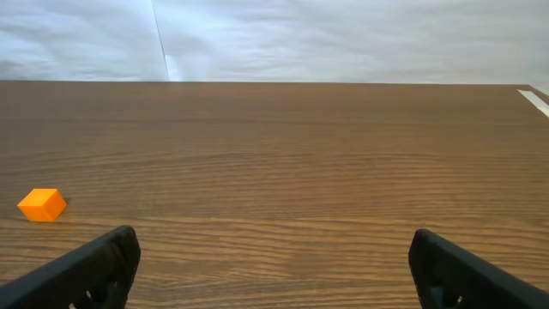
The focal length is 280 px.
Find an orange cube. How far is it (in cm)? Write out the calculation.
Position in the image: (43, 205)
Endpoints: (31, 191), (56, 218)
Size in the image = √((56 - 31)² + (218 - 191)²) = 37 px
Real size ≈ 4.0 cm
Distance = focal length × real size / size in the image = 280 × 4.0 / 37 = 30.3 cm
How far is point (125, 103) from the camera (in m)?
0.534
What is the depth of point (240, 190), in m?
0.350
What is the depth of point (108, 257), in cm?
8.1
